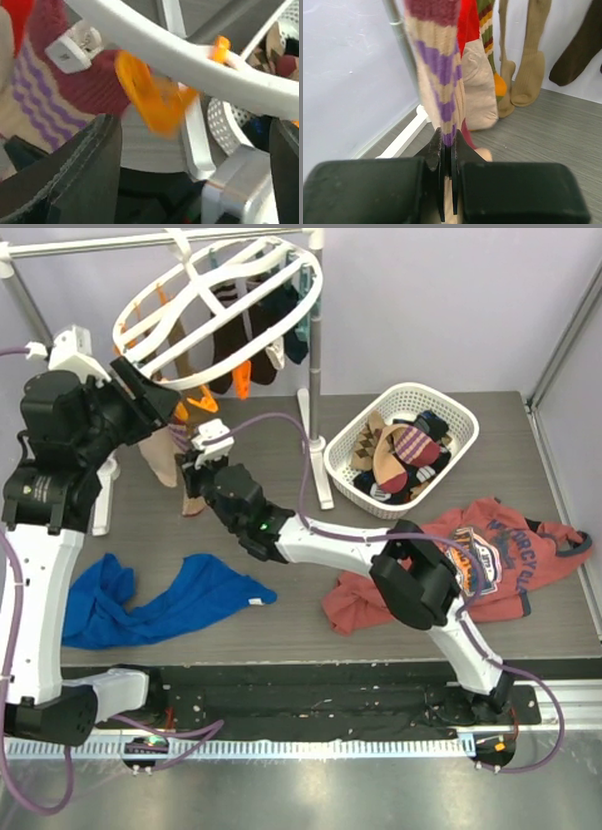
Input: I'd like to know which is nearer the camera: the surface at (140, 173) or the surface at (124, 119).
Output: surface at (140, 173)
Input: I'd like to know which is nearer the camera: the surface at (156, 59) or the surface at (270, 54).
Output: surface at (156, 59)
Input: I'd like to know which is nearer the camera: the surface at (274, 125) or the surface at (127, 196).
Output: surface at (274, 125)
